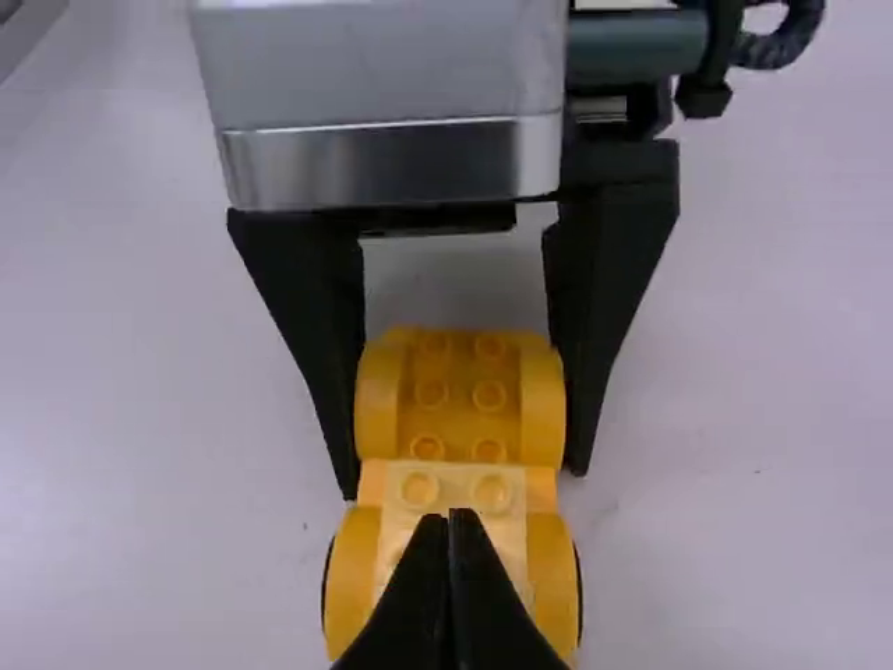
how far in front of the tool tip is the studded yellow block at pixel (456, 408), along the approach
4.6 cm.
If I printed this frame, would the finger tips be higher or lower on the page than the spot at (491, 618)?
Higher.
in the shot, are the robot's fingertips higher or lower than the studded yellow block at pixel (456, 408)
Lower.
